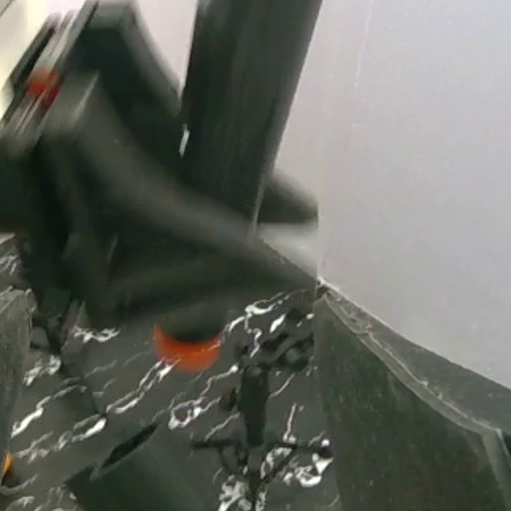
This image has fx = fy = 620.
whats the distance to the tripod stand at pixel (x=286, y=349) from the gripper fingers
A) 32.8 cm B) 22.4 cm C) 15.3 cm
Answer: A) 32.8 cm
